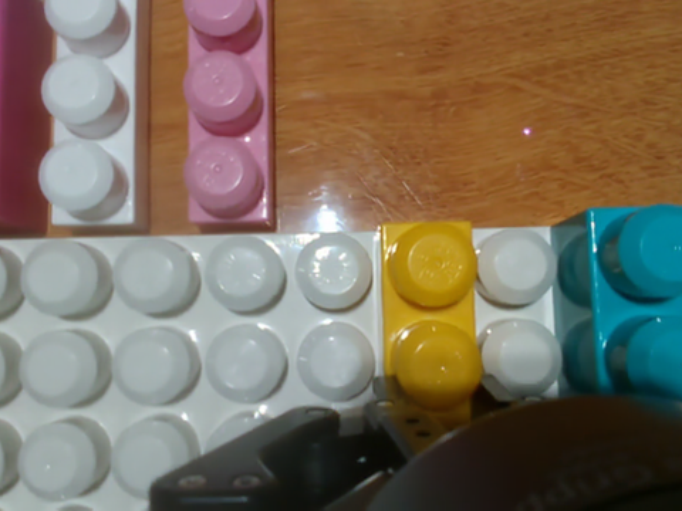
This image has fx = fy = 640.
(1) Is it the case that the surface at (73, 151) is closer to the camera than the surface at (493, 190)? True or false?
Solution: True
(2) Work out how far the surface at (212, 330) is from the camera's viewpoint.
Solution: 0.234 m
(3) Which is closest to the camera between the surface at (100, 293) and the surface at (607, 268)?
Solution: The surface at (607, 268)
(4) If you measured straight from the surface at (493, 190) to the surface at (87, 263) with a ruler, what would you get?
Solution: 0.158 m
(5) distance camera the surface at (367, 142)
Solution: 0.265 m
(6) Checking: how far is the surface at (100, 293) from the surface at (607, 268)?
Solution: 0.171 m
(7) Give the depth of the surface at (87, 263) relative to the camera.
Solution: 0.224 m
